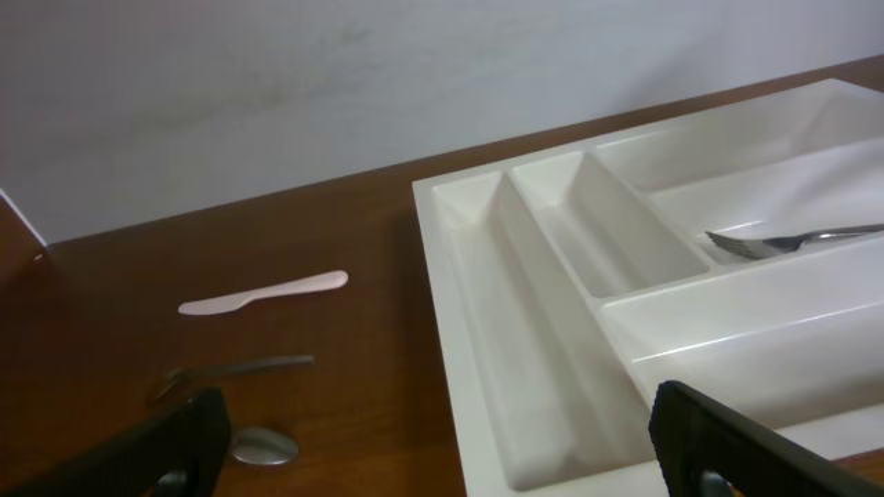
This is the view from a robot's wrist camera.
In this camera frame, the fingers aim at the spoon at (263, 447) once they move down.
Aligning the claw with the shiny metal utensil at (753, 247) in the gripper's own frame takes 24 centimeters to the right and 8 centimeters down.
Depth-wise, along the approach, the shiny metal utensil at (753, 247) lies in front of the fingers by 23 centimeters.
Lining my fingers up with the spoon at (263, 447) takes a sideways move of 11 centimeters to the left.
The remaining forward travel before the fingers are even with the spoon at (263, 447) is 13 centimeters.
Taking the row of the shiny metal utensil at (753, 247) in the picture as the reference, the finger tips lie below it.
